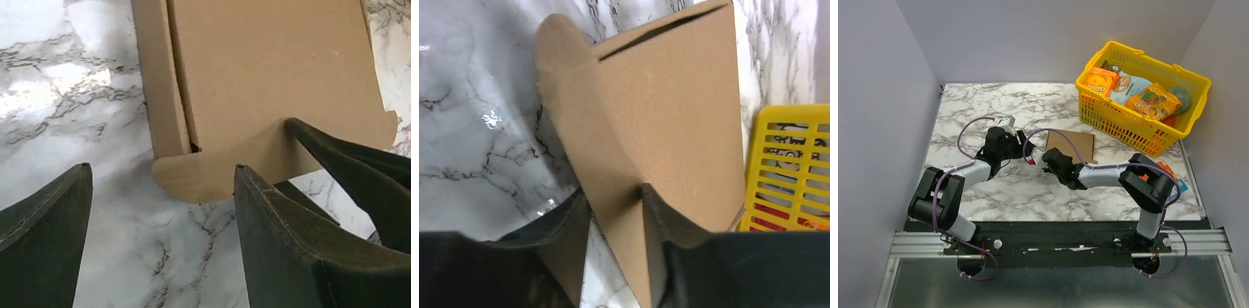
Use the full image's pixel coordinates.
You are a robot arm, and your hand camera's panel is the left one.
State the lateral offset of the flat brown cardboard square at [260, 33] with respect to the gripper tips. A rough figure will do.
right: 6 cm
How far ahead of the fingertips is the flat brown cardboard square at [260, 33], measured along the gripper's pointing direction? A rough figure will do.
12 cm
